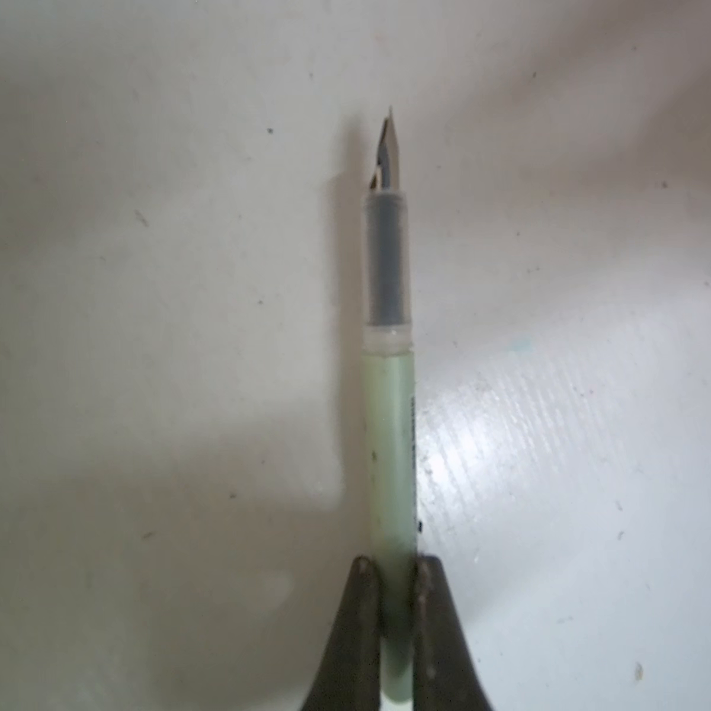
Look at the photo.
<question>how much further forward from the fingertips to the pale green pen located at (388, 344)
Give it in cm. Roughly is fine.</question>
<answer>around 2 cm</answer>
